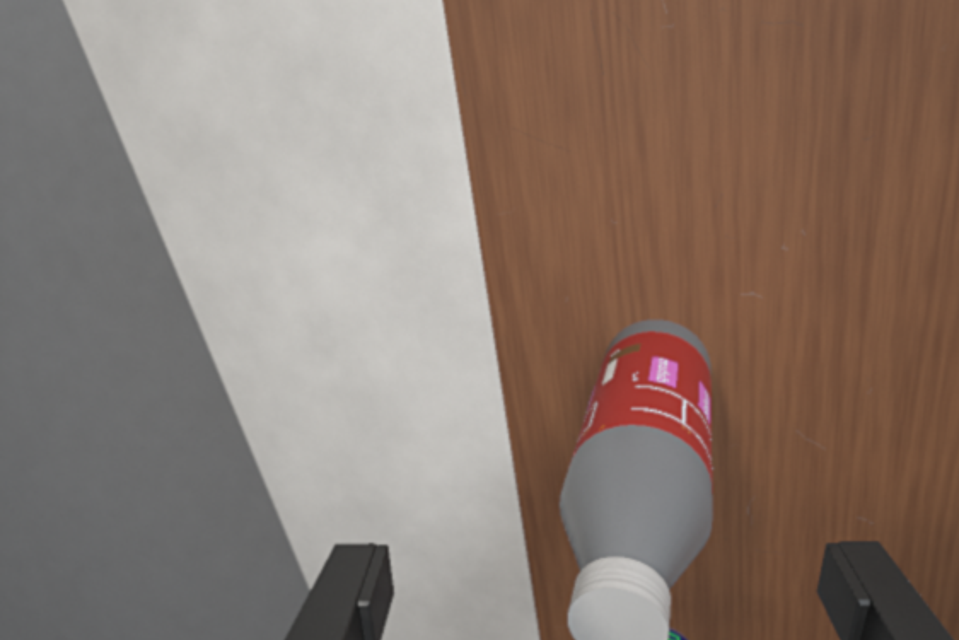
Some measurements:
[request] how far forward must the claw go to be level with the bottle
[reply] 0.089 m
[request] Distance from the jaw tips to pixel 424,337 along the approach axis?
[reply] 0.246 m
[request] Is the pointing axis of your fingers within 0.02 m of the bottle?
[reply] no
[request] Which way, and how far, should the hand shift sideways to be centered on pixel 424,337?
[reply] 0.080 m left
